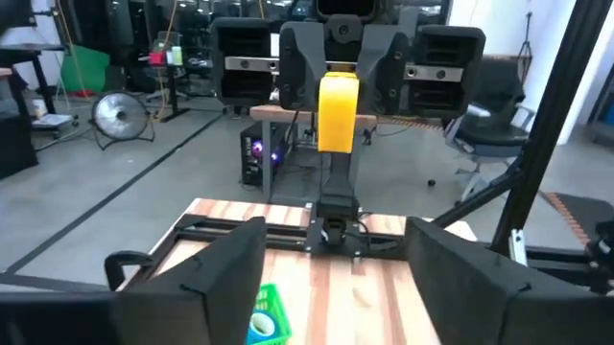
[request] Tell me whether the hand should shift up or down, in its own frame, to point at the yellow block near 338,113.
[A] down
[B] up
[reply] [B]
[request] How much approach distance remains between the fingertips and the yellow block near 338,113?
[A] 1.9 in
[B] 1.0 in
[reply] [A]
